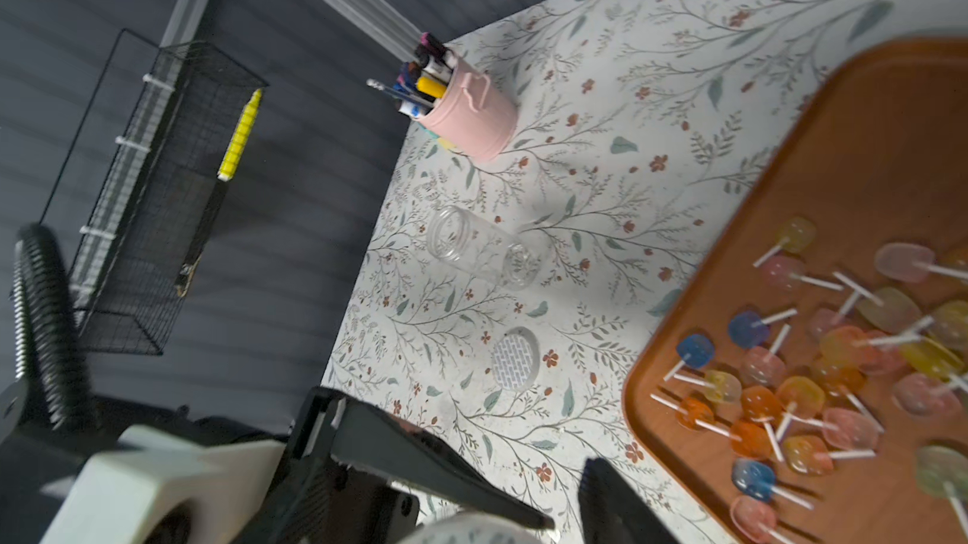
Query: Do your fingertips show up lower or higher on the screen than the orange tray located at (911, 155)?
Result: lower
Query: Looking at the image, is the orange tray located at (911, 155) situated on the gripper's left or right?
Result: right
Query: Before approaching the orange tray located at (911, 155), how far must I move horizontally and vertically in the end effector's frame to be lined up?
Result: 276 mm right and 31 mm up
